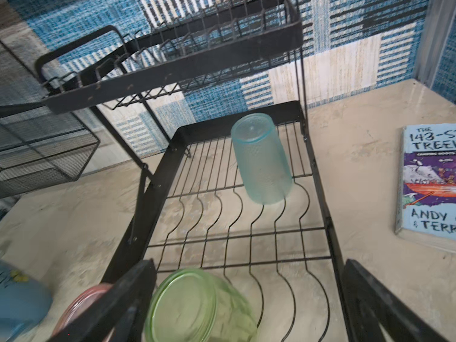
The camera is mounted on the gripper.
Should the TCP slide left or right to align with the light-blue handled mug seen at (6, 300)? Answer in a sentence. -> I'd say left.
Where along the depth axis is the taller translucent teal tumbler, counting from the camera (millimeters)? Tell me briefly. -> Depth: 263 mm.
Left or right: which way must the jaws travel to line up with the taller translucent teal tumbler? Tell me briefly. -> Right.
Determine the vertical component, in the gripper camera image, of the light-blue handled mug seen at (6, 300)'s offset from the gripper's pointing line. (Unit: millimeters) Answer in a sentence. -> That's 199 mm down, gripper frame.
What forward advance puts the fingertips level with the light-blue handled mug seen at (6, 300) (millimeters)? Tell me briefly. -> Approximately 103 mm.
